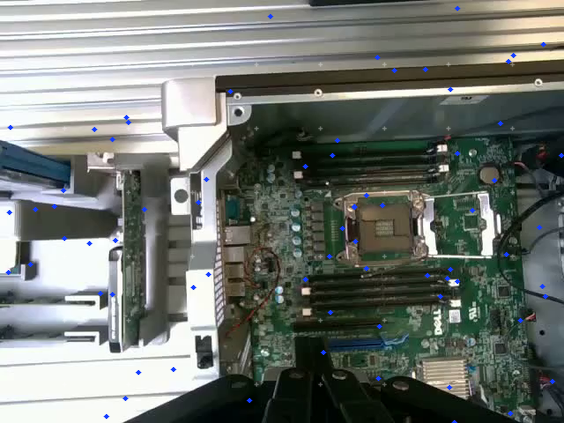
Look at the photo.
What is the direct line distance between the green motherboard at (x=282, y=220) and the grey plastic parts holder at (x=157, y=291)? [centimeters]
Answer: roughly 15.5 cm
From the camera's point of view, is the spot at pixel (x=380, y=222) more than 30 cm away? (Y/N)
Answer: Y
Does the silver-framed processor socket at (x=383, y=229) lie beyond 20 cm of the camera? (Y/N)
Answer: Y
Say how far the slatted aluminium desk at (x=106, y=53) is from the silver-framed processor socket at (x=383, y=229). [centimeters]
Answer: roughly 36.8 cm
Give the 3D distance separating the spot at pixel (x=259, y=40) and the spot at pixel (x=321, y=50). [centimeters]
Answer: roughly 7.1 cm
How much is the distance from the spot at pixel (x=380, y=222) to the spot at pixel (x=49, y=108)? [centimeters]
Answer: roughly 38.9 cm
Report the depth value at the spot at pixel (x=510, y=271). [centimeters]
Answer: roughly 35.9 cm
